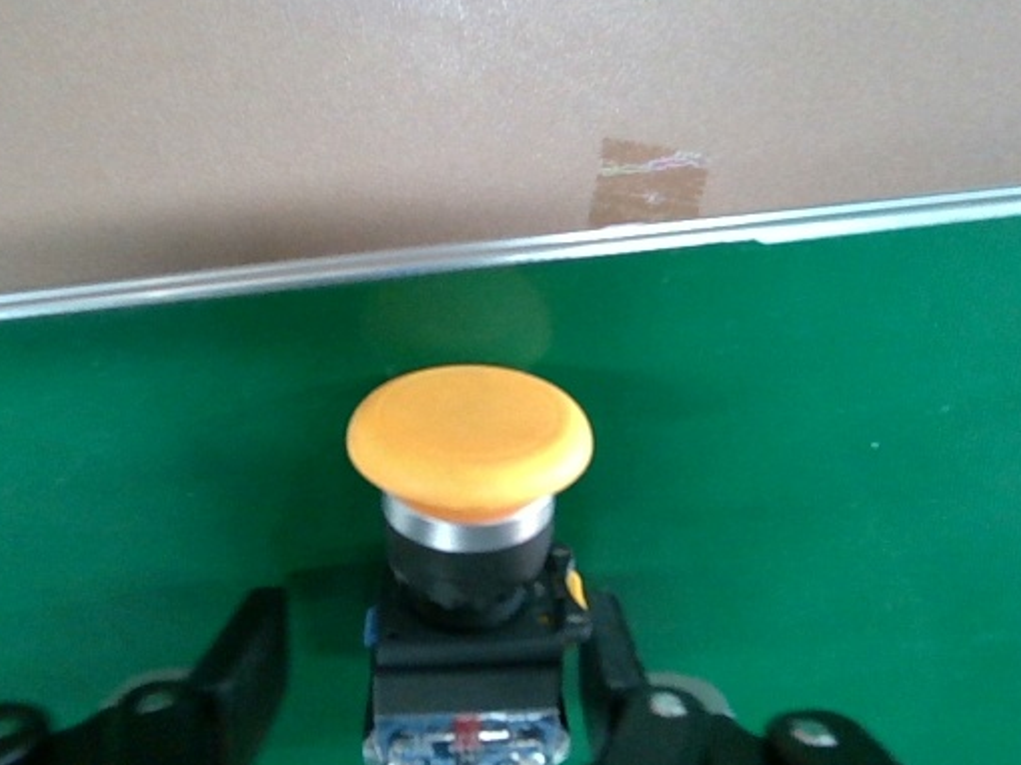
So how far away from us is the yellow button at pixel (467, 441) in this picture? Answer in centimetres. 12.2
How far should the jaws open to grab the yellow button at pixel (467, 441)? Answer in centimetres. 3.9
